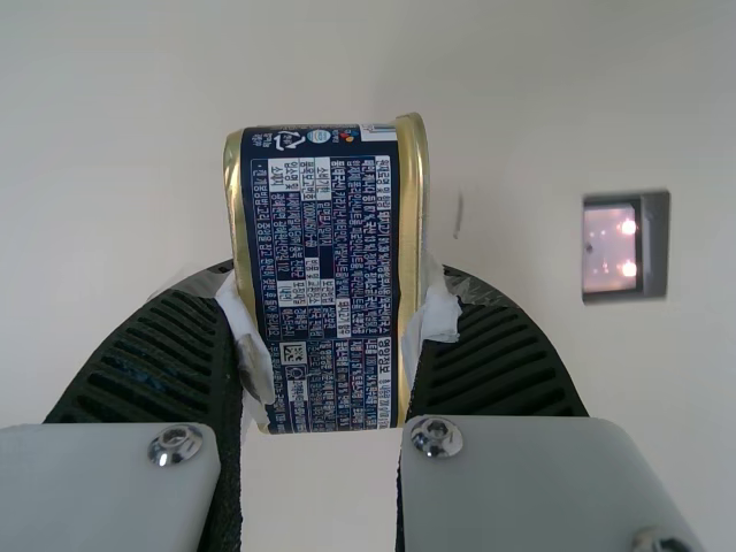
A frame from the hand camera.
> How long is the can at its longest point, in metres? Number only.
0.077
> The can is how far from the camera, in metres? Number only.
0.100
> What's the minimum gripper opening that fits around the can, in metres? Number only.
0.043
